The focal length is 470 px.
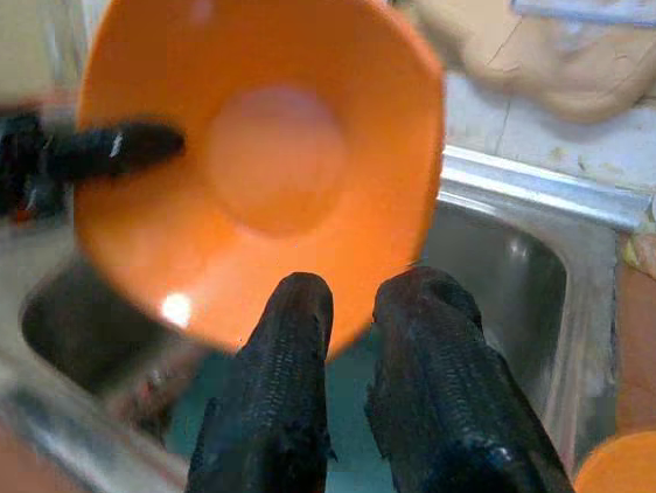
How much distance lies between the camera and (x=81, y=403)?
0.24 metres

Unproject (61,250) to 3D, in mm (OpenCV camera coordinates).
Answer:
(-210, 3, 363)

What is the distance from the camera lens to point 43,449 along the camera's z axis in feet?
0.71

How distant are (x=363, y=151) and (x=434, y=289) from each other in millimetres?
177

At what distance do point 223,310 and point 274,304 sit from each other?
0.19 metres

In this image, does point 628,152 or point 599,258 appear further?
point 628,152

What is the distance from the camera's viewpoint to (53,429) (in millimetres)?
225

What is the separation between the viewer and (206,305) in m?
0.27

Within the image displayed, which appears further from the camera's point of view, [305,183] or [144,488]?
[305,183]

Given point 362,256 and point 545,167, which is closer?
point 362,256

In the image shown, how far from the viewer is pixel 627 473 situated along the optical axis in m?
0.21

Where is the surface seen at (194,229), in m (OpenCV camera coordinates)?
(-0.085, -0.011, 0.294)

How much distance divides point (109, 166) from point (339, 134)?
0.13m

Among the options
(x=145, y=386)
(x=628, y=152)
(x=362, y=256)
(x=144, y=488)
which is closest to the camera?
(x=144, y=488)

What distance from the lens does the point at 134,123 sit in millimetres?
264

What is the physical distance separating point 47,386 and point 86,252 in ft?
0.25

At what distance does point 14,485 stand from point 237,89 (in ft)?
0.75

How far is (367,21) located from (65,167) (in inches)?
6.74

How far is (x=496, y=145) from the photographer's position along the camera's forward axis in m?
0.54

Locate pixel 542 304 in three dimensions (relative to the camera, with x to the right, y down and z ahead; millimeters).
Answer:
(182, 49, 402)

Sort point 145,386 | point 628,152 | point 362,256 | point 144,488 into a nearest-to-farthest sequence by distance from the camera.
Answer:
1. point 144,488
2. point 362,256
3. point 145,386
4. point 628,152

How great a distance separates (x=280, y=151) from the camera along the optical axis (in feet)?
0.92

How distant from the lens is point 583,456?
231 millimetres
